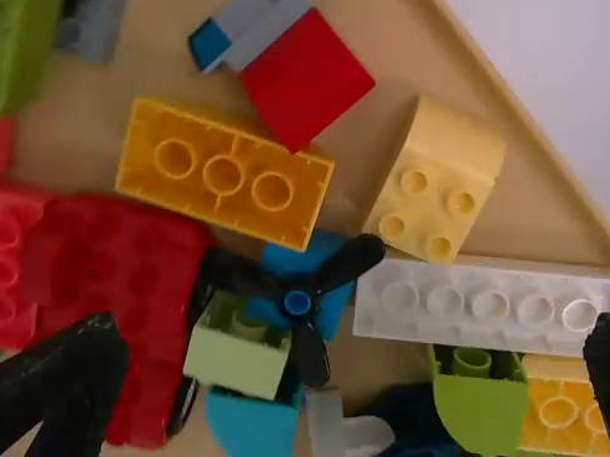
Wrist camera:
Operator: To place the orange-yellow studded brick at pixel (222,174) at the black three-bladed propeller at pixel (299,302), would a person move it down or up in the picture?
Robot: Down
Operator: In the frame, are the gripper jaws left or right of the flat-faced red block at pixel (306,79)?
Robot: Right
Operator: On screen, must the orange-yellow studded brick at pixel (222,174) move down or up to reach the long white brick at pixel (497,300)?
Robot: Down
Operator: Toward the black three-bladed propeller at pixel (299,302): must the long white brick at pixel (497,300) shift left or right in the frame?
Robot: Left
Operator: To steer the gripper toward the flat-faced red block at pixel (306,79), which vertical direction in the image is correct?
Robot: Up
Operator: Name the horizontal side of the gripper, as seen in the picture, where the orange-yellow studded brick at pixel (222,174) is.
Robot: Left
